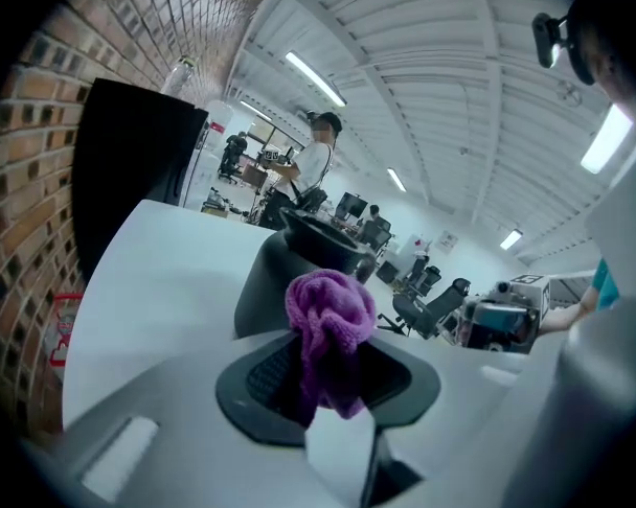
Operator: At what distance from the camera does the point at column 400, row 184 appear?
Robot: 4063 mm
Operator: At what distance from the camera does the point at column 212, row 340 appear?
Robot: 180 mm
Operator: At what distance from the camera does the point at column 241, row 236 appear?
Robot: 476 mm
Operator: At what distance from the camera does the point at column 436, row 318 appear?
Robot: 1456 mm
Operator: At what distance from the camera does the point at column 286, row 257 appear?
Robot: 165 mm
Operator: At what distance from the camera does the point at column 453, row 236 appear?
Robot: 3624 mm
